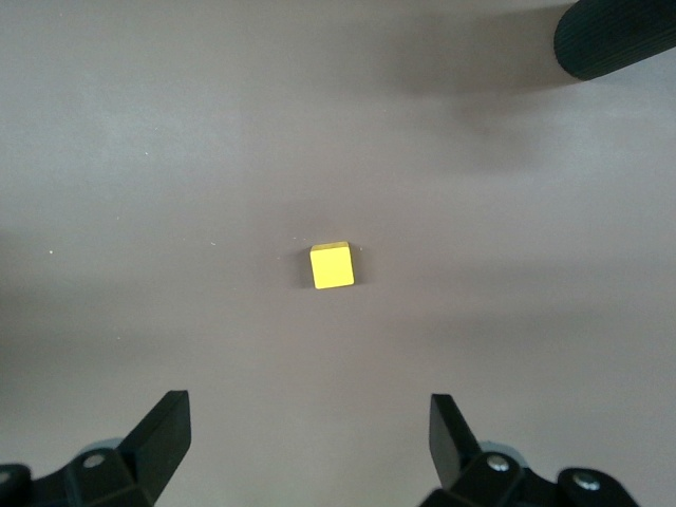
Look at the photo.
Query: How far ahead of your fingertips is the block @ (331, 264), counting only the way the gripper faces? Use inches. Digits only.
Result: 13.9
